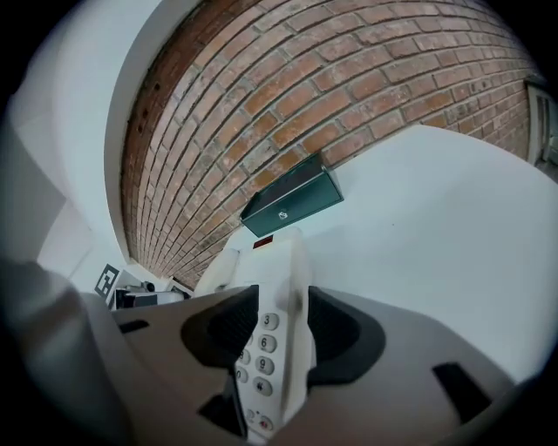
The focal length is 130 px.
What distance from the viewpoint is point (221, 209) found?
519 mm

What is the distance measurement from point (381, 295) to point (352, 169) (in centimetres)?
29.0

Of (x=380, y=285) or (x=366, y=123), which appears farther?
(x=366, y=123)

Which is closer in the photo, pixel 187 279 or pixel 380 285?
pixel 380 285

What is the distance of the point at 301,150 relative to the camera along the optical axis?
0.341 metres

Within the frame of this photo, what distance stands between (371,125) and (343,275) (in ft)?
1.264

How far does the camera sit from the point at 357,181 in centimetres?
24.6

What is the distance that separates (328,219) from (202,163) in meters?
0.446

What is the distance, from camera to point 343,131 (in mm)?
289

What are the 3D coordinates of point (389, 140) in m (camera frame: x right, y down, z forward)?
(0.296, -0.225, 0.261)

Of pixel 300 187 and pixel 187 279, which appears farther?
pixel 187 279

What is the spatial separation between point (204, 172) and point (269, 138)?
0.266 meters

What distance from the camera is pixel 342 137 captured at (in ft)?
0.984

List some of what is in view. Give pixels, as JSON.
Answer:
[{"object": "telephone", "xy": [277, 357]}]

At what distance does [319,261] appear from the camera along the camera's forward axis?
0.613ft

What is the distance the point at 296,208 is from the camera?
26.9cm

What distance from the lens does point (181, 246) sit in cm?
78.3

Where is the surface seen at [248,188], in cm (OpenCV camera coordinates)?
(-10.8, -12.1, 44.1)
